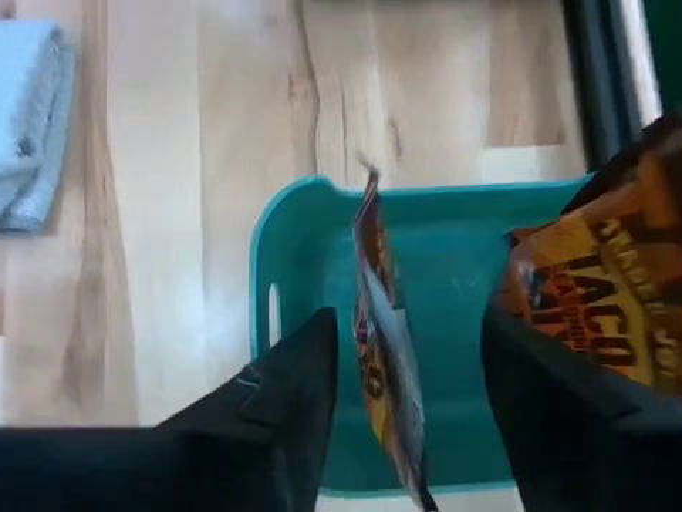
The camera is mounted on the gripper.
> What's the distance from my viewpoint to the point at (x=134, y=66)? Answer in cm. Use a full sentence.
From the viewpoint of this photo, the point at (x=134, y=66) is 23.1 centimeters away.
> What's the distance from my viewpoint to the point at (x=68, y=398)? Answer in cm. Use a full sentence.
From the viewpoint of this photo, the point at (x=68, y=398) is 20.9 centimeters away.
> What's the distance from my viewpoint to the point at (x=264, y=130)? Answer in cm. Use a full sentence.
From the viewpoint of this photo, the point at (x=264, y=130) is 22.4 centimeters away.
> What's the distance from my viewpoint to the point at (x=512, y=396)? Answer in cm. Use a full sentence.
From the viewpoint of this photo, the point at (x=512, y=396) is 8.5 centimeters away.
